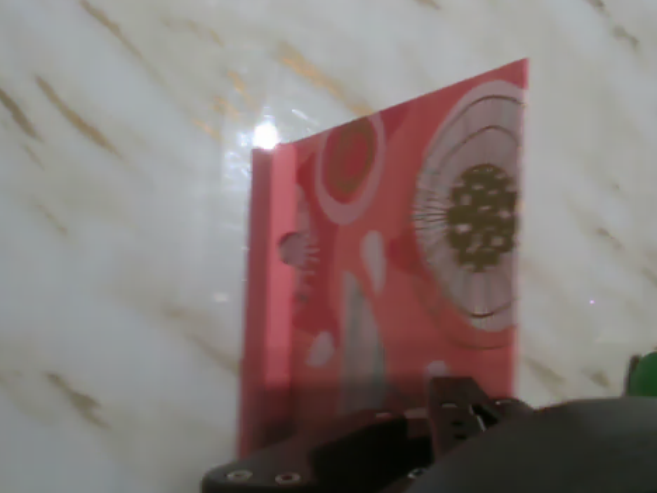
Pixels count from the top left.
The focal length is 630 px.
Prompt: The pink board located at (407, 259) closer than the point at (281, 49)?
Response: Yes

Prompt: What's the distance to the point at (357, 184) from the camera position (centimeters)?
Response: 34.7

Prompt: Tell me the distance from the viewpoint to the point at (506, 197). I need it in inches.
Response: 9.8

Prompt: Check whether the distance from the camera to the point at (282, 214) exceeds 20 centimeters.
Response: Yes

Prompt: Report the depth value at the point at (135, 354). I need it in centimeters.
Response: 42.4

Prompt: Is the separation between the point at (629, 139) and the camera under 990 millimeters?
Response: Yes

